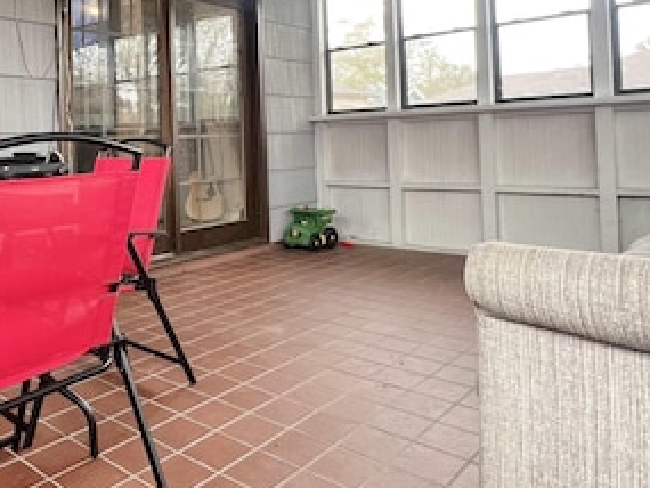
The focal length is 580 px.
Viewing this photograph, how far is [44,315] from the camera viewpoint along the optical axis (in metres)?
1.30

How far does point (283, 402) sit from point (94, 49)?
9.78 feet

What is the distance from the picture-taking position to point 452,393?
2.64m

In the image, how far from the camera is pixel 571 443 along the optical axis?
1280 mm

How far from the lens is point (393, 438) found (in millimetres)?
2242

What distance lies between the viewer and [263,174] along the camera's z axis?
5.58 meters

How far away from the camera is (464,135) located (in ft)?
18.2

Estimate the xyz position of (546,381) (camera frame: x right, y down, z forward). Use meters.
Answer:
(0.39, 0.24, 1.28)

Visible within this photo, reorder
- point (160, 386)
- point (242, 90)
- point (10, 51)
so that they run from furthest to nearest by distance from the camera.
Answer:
point (242, 90) > point (10, 51) > point (160, 386)

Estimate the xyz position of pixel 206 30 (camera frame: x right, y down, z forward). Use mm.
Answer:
(-1099, -1968, 4957)

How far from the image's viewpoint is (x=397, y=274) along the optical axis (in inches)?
189

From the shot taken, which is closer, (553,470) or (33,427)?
(553,470)

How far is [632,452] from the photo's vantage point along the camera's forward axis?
4.02 ft

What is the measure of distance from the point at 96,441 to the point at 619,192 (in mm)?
4346

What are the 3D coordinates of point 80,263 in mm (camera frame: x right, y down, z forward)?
(-588, 45, 1321)

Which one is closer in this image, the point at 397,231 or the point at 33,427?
the point at 33,427

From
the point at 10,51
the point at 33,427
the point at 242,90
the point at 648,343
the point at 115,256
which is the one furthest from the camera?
the point at 242,90

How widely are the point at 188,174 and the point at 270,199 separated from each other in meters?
1.00

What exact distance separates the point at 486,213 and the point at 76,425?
13.6ft

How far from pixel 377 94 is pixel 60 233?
508cm

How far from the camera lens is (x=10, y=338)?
4.09ft

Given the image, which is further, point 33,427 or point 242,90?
point 242,90

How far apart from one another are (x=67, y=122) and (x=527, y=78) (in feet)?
12.8
